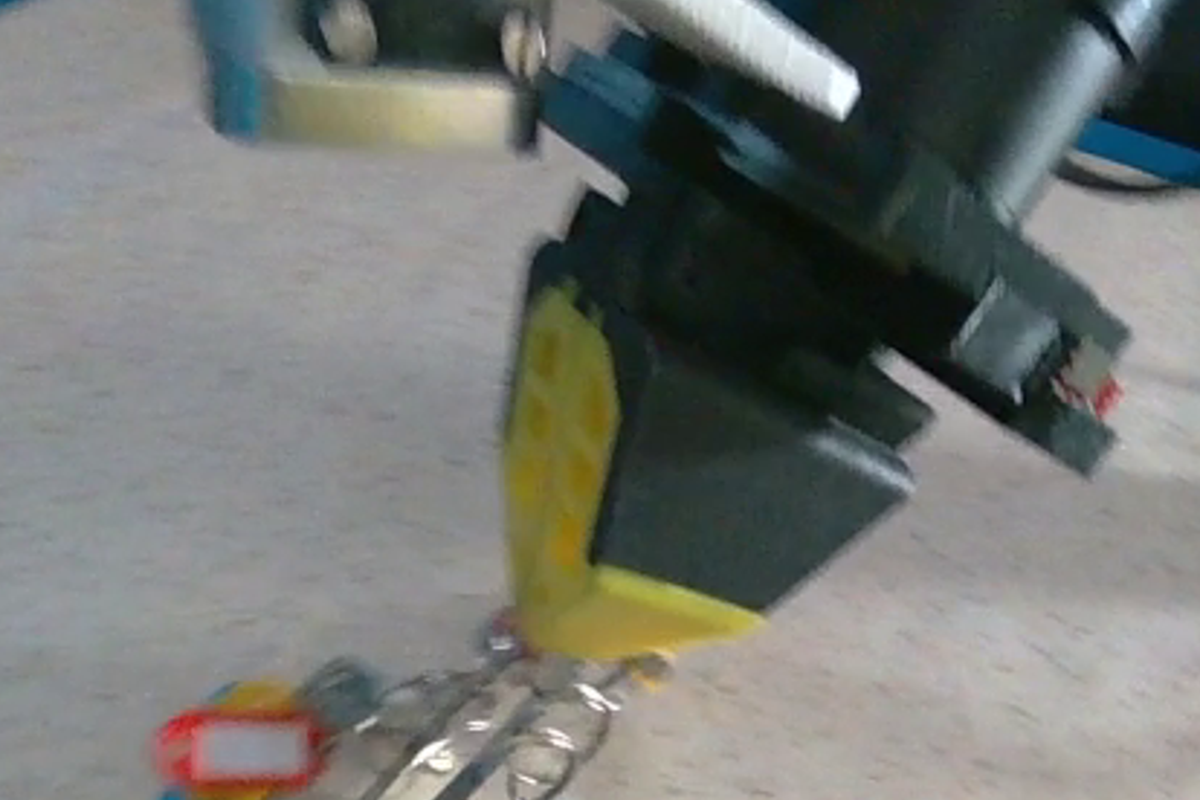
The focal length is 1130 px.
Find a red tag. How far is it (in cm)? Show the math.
Location: (210, 749)
Edge pixels: (155, 749), (320, 749)
Size in the image = 320 - 155 = 165 px
True size ~ 4.6 cm
Distance = focal length * true size / size in the image = 1130 * 4.6 / 165 = 31.5 cm
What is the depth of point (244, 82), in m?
0.120
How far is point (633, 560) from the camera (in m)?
0.173
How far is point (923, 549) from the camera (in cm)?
42.2
